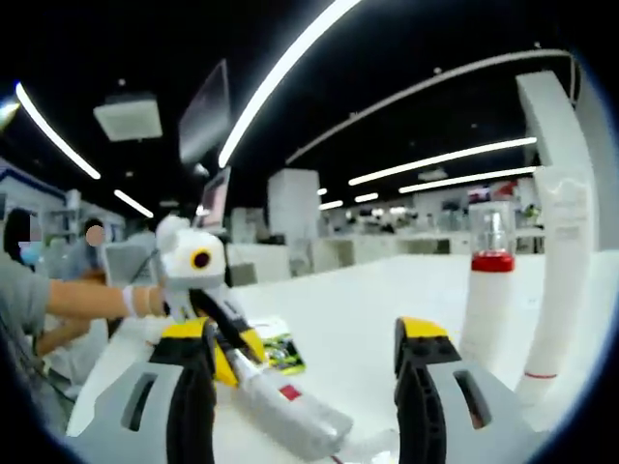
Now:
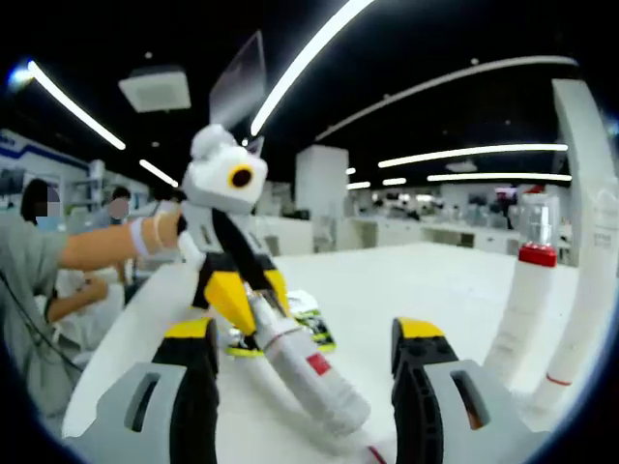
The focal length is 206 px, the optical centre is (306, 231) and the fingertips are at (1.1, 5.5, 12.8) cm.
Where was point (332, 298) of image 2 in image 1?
[304, 321]
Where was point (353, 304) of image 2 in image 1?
[324, 326]
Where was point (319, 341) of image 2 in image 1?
[289, 363]
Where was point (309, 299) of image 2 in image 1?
[280, 323]
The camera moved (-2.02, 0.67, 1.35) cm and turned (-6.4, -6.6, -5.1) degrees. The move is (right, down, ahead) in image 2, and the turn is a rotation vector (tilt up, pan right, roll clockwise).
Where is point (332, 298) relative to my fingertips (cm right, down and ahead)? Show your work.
Match in image 1: (304, 321)
Lens distortion: too large to triangulate
Depth by eye ≈ 33.6 cm
Right of the camera ≈ 4.4 cm
Down from the camera ≈ 11.4 cm
Offset = (right, down, depth) - fingertips = (4.4, 11.4, 33.6) - (1.1, 5.5, 12.8) = (3.3, 5.9, 20.8) cm
Would closing now pinch that exact spot? no
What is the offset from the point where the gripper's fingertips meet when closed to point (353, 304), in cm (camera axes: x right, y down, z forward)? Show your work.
Match in image 1: (324, 326)
Lens distortion: too large to triangulate
Depth by eye ≈ 30.7 cm
Right of the camera ≈ 7.5 cm
Down from the camera ≈ 11.7 cm
Offset = (right, down, depth) - fingertips = (7.5, 11.7, 30.7) - (1.1, 5.5, 12.8) = (6.4, 6.2, 17.9) cm
Would closing now pinch that exact spot? no
